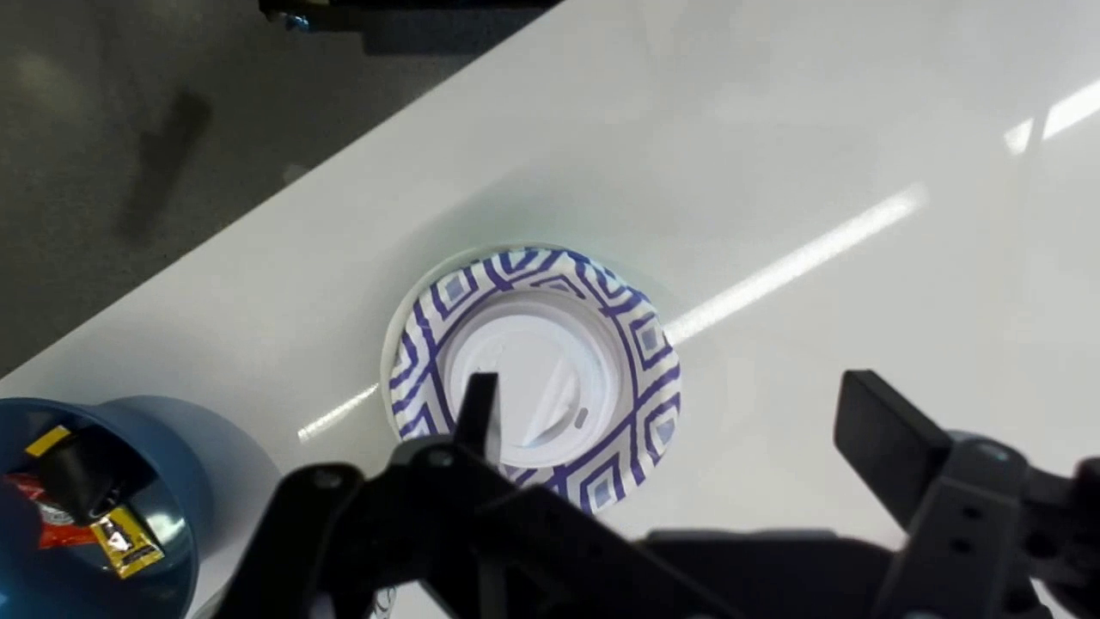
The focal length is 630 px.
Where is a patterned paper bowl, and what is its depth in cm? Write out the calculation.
Position in the image: (528, 315)
Edges: (408, 313), (676, 419)
Size in the image = sqrt((676 - 408)**2 + (419 - 313)**2) = 288 px
Physical size ~ 15.0 cm
Distance = focal length * physical size / size in the image = 630 * 15.0 / 288 = 32.8 cm
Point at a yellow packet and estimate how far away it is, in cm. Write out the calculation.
Position in the image: (131, 548)
Edges: (106, 554), (144, 529)
Size in the image = sqrt((144 - 106)**2 + (554 - 529)**2) = 45 px
Physical size ~ 3.2 cm
Distance = focal length * physical size / size in the image = 630 * 3.2 / 45 = 44.8 cm
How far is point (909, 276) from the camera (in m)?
0.378
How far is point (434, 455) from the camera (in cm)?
11.4
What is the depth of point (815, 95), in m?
0.359
